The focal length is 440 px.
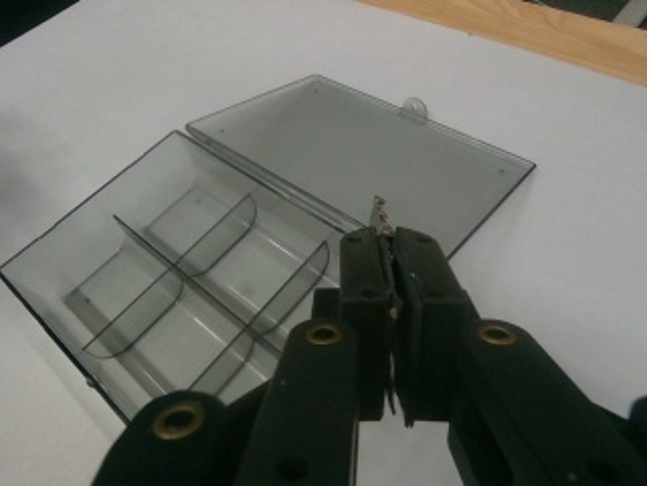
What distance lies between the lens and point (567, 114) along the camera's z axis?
0.289 meters

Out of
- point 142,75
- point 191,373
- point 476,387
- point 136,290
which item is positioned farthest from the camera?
point 142,75

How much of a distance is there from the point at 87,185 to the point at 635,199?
1.177 feet

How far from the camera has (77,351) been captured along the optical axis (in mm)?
246

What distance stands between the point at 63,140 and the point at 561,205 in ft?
1.192

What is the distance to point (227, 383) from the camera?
22.4 centimetres

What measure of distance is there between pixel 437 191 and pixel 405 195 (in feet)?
0.066

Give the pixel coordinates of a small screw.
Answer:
(379, 215)

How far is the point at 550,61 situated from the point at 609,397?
0.244 metres

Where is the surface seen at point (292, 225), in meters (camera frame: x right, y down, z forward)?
(-0.019, -0.011, 0.272)

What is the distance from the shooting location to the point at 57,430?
22.4 cm

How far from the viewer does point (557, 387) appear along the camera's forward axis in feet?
0.193

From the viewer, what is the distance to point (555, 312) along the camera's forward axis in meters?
0.218

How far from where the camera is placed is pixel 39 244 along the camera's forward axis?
237mm

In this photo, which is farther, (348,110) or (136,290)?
(348,110)

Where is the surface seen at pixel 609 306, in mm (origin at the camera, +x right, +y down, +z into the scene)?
(145, 32, 215)

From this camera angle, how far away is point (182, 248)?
27.5 cm

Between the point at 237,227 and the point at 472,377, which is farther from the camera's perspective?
the point at 237,227
